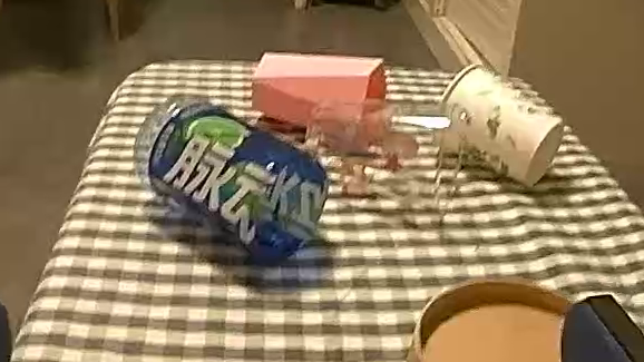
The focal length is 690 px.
Query: After img = np.fliplr(img), which side of the white printed cup at <503, 124> is the blue bottle at <234, 179> on, left or right?
(A) right
(B) left
Result: A
Query: If a cloth is pulled across the picture starting from the left edge, which gets covered first: the blue bottle at <234, 179> or the white printed cup at <503, 124>?
(A) the blue bottle
(B) the white printed cup
Result: A
